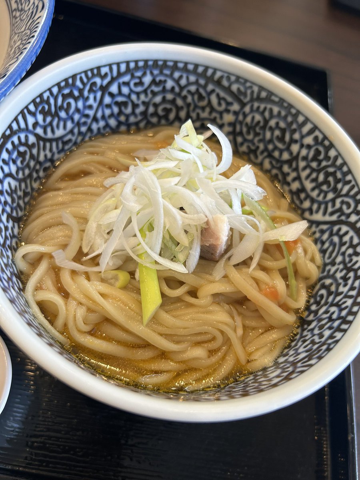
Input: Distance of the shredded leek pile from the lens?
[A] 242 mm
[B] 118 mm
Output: [A] 242 mm
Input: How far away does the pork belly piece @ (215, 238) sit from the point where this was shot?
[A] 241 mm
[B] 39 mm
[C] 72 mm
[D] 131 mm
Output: [A] 241 mm
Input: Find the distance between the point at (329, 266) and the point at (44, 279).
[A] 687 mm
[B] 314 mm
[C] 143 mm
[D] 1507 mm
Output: [C] 143 mm
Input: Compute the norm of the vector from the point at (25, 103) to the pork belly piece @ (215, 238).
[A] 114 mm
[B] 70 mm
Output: [A] 114 mm
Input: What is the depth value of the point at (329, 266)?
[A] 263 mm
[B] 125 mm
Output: [A] 263 mm
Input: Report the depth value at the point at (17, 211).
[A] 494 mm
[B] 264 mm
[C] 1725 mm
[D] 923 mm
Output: [B] 264 mm
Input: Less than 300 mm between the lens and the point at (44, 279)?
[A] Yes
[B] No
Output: [A] Yes
